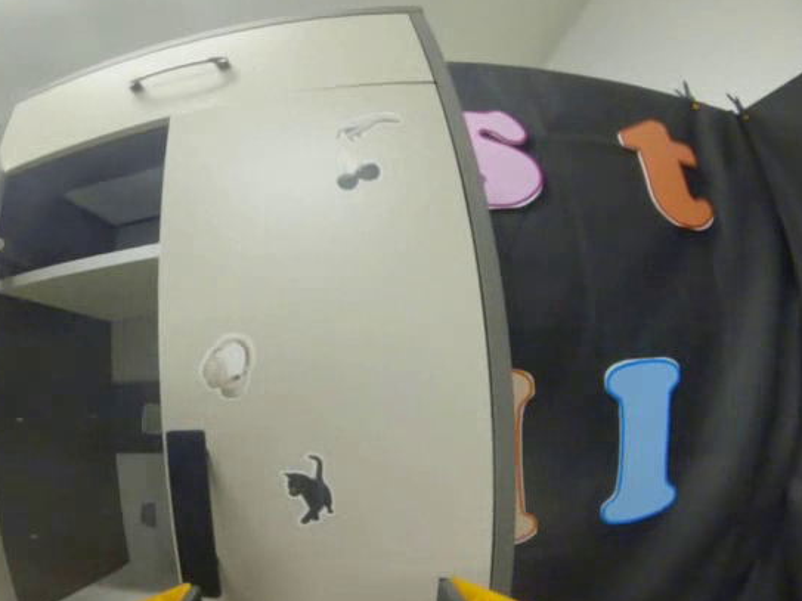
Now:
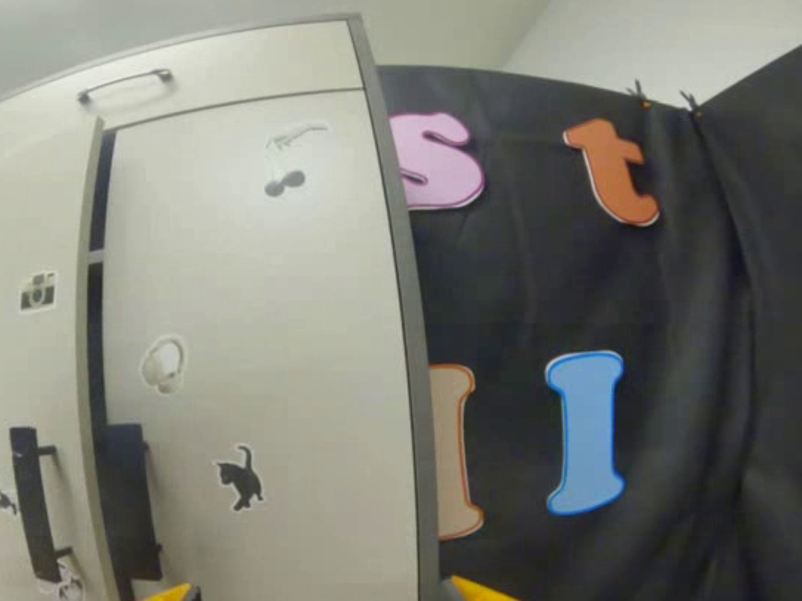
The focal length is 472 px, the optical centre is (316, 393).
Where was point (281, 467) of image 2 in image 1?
[352, 477]
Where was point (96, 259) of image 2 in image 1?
[152, 254]
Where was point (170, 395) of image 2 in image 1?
[235, 399]
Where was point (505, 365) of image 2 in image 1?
[565, 371]
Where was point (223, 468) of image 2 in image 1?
[291, 479]
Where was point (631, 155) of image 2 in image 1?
[684, 158]
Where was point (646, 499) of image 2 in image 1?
[695, 509]
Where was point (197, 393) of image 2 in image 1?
[264, 396]
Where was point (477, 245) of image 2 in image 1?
[536, 248]
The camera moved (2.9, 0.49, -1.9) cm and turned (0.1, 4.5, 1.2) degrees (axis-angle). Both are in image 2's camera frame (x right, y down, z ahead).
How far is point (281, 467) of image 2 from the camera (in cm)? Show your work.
In image 1: (352, 477)
Lens distortion: too large to triangulate
Estimated depth: about 37.3 cm
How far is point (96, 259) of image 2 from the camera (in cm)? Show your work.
In image 1: (152, 254)
Lens distortion: too large to triangulate
Estimated depth: about 39.8 cm
